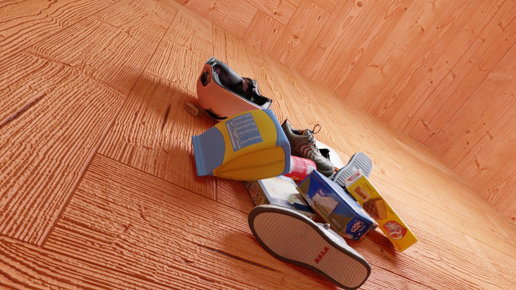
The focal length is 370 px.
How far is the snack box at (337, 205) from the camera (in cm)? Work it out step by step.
Edges: (306, 177), (366, 236)
Real size across the view: about 21.0 cm
Apparent size = sqrt((366 - 306)^2 + (236 - 177)^2) = 84 px
Distance from the camera = focal length * real size / apparent size = 370 * 21.0 / 84 = 92.5 cm
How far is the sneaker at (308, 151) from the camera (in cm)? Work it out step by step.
Edges: (285, 119), (330, 176)
Real size across the view: about 22.7 cm
Apparent size = sqrt((330 - 285)^2 + (176 - 119)^2) = 73 px
Distance from the camera = focal length * real size / apparent size = 370 * 22.7 / 73 = 115.1 cm
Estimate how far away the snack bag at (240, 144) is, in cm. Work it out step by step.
Edges: (192, 144), (290, 145)
Real size across the view: about 22.4 cm
Apparent size = sqrt((290 - 192)^2 + (145 - 144)^2) = 98 px
Distance from the camera = focal length * real size / apparent size = 370 * 22.4 / 98 = 84.6 cm
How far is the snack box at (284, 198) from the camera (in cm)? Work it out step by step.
Edges: (243, 181), (315, 217)
Real size across the view: about 19.1 cm
Apparent size = sqrt((315 - 243)^2 + (217 - 181)^2) = 80 px
Distance from the camera = focal length * real size / apparent size = 370 * 19.1 / 80 = 88.3 cm
